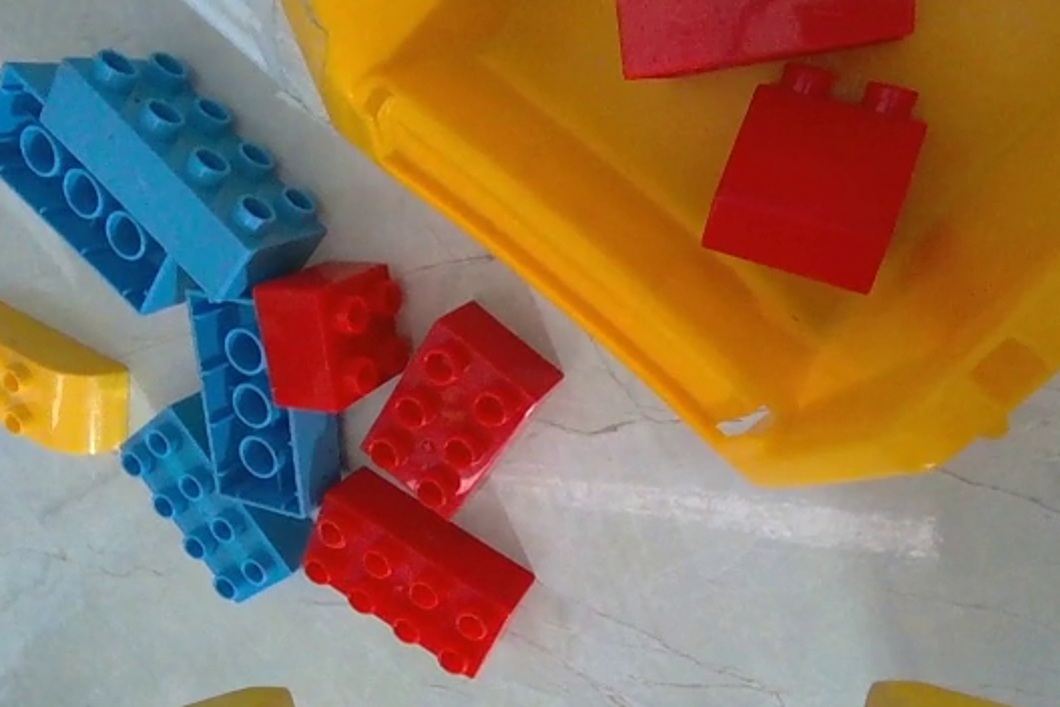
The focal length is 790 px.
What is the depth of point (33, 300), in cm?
26.5
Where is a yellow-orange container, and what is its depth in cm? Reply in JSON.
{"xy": [464, 63], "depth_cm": 16.5}
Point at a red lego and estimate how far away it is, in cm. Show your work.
Position in the image: (701, 5)
Endpoints: (619, 11), (914, 11)
Apparent size = 914 - 619 = 295 px
Physical size ≈ 4.8 cm
Depth = focal length * physical size / apparent size = 790 * 4.8 / 295 = 12.9 cm
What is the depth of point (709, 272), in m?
0.162
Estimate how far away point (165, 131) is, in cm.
18.8
